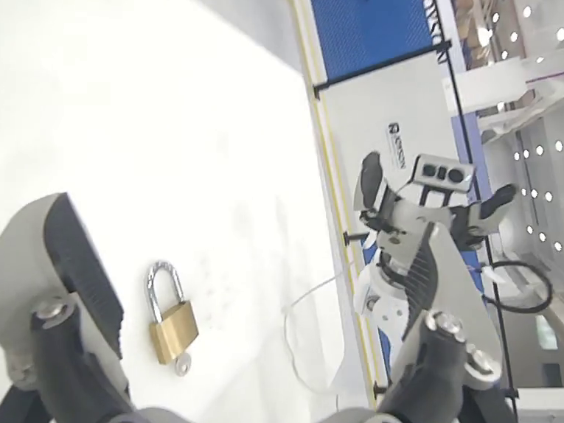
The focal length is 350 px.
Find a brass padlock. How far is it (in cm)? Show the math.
Location: (172, 329)
Opposite edges: (156, 262), (184, 374)
Apparent size = sqrt((184 - 156)^2 + (374 - 262)^2) = 115 px
Real size: about 10.1 cm
Distance from the camera = focal length * real size / apparent size = 350 * 10.1 / 115 = 30.7 cm
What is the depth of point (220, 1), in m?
1.97
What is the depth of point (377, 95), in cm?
298.5
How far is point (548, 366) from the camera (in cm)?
491.1
